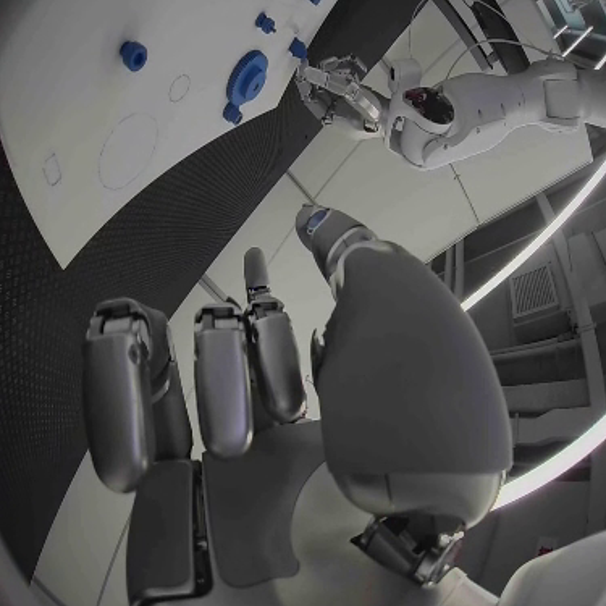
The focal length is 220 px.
please estimate depth for the gear located at (x=246, y=71)
A: 632 mm
B: 184 mm
C: 278 mm
D: 419 mm
B: 184 mm
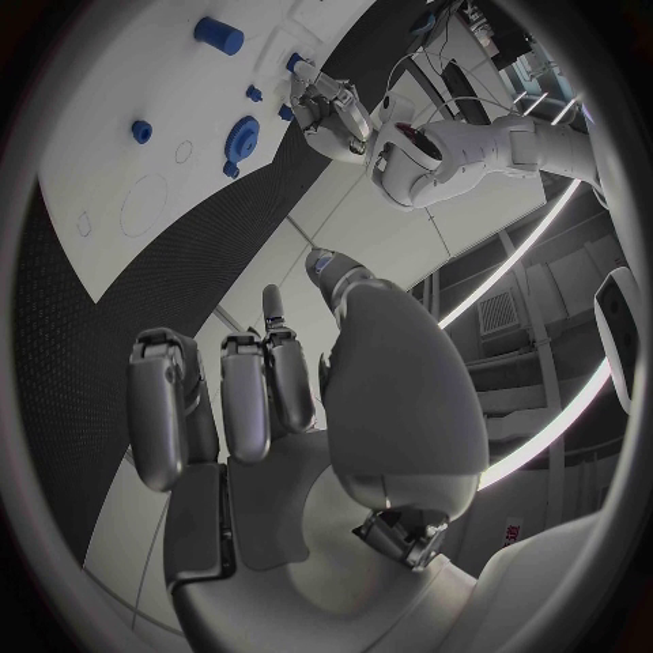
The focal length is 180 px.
please estimate depth for the gear located at (x=242, y=136)
A: 187 mm
B: 293 mm
C: 119 mm
D: 76 mm
A: 187 mm
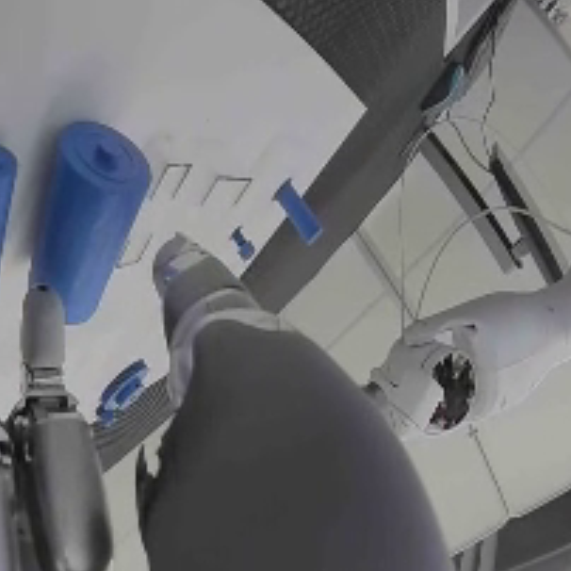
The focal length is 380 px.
please estimate depth for the thick cylinder located at (x=89, y=213)
A: 28 mm
B: 55 mm
C: 213 mm
D: 108 mm
D: 108 mm
